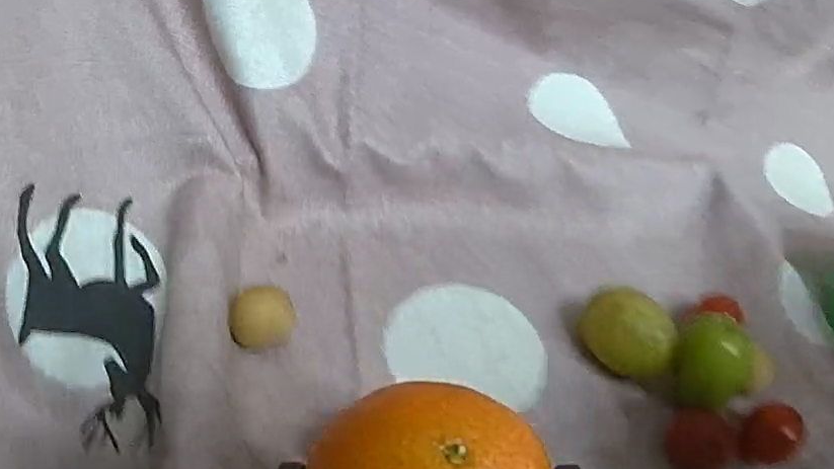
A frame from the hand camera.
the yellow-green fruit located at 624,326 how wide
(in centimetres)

4.3 centimetres, roughly.

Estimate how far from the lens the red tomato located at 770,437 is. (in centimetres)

It's about 23.3 centimetres away.

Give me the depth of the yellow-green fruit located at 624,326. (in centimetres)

24.8 centimetres.

